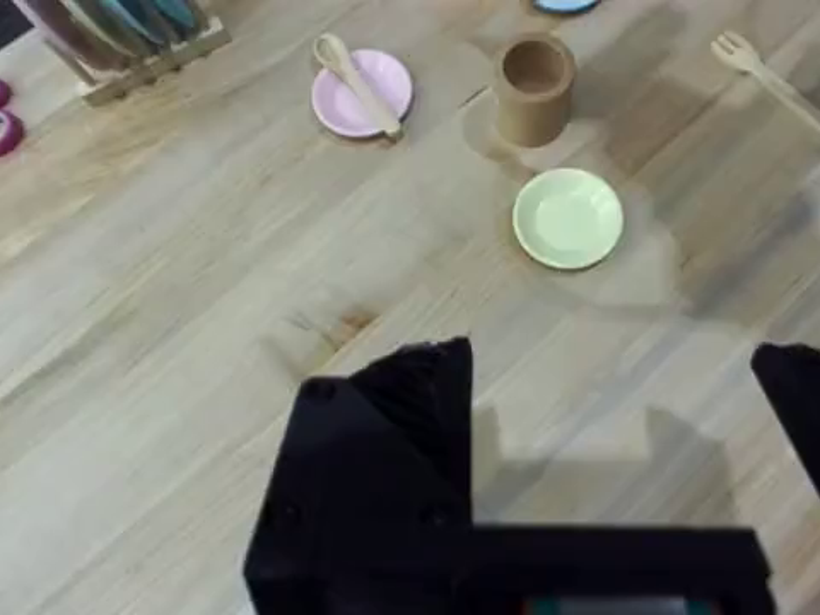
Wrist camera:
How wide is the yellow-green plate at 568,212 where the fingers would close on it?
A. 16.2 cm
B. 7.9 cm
B
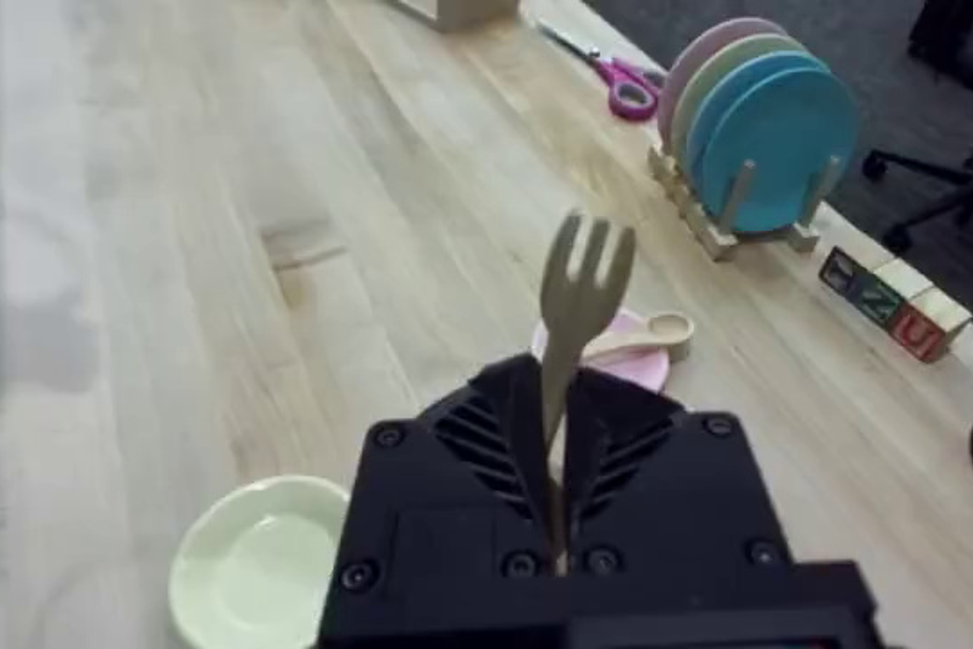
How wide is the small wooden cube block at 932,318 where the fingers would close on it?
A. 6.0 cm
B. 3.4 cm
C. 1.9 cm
B
